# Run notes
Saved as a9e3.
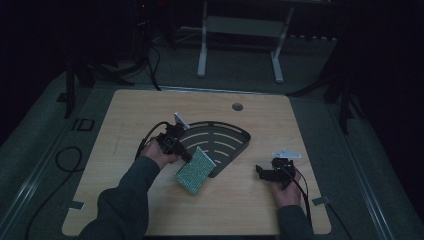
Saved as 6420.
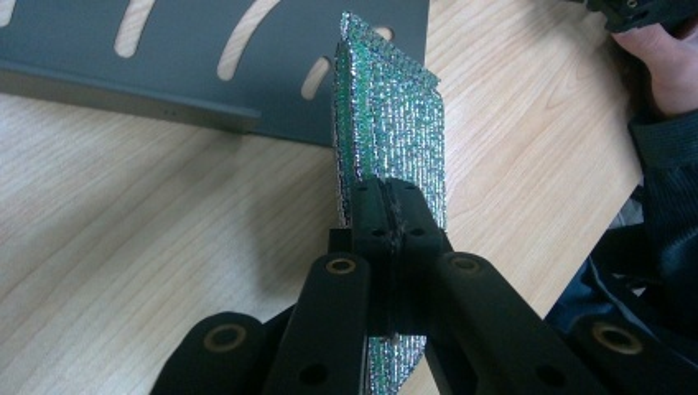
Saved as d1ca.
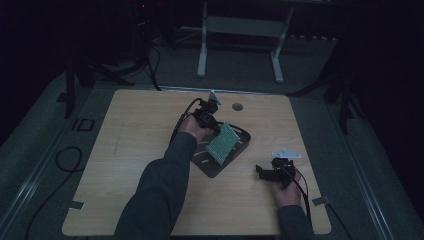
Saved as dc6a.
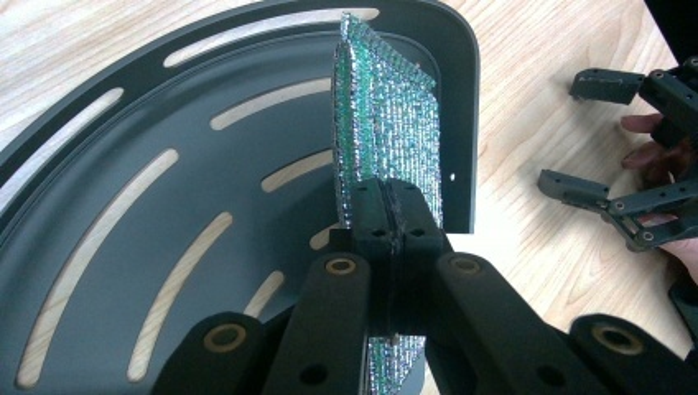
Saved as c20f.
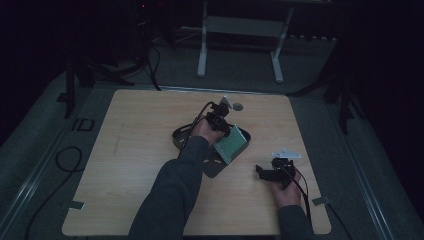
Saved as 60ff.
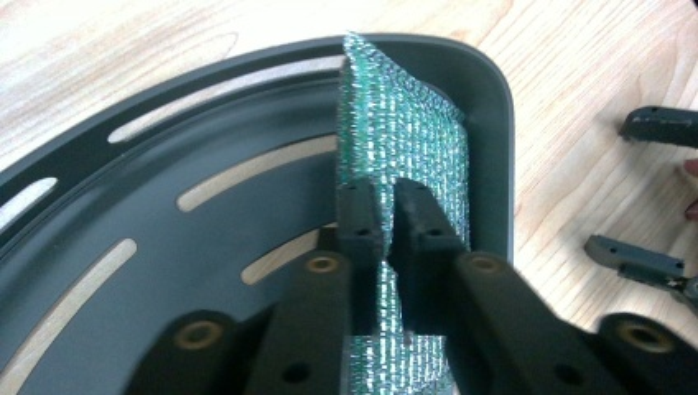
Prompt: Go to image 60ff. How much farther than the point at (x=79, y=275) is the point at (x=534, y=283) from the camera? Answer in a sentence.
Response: Depth-wise, the point at (x=534, y=283) exceeds the point at (x=79, y=275) by 2.4 in.

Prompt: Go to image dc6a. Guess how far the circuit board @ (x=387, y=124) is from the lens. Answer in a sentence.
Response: The circuit board @ (x=387, y=124) appears at a camera distance of 5.2 in.

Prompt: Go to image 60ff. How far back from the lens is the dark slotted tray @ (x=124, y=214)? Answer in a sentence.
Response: The range from the camera to the dark slotted tray @ (x=124, y=214) is 5.5 in.

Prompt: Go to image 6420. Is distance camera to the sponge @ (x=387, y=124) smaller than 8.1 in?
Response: Yes.

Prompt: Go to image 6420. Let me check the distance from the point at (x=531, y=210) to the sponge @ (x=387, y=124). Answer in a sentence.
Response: The segment joining the point at (x=531, y=210) and the sponge @ (x=387, y=124) has a length of 7.3 in.

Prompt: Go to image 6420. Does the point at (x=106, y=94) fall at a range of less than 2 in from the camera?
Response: No.

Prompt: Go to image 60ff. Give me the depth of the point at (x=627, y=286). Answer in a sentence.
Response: Judging by eye, the point at (x=627, y=286) is 8.5 in from the camera.

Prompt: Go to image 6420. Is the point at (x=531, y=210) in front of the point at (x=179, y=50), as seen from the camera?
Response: No.

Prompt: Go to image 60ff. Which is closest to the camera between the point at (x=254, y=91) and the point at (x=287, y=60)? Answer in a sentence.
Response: Depth-wise, of the point at (x=254, y=91) and the point at (x=287, y=60), the nearer is the point at (x=287, y=60).

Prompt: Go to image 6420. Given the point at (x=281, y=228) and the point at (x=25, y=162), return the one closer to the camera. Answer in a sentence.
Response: Comparing the point at (x=281, y=228) and the point at (x=25, y=162), the smaller distance from the camera belongs to the point at (x=25, y=162).

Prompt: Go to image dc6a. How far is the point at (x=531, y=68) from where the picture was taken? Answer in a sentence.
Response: The point at (x=531, y=68) sits 10.2 in from the camera.

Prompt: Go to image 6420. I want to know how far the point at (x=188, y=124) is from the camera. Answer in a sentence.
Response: Along the camera's viewing axis, the point at (x=188, y=124) is 6.2 in out.

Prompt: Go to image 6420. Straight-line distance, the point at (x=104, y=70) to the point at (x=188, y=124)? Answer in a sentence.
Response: In the real scene, the point at (x=104, y=70) and the point at (x=188, y=124) are separated by 1.5 in, point to point.

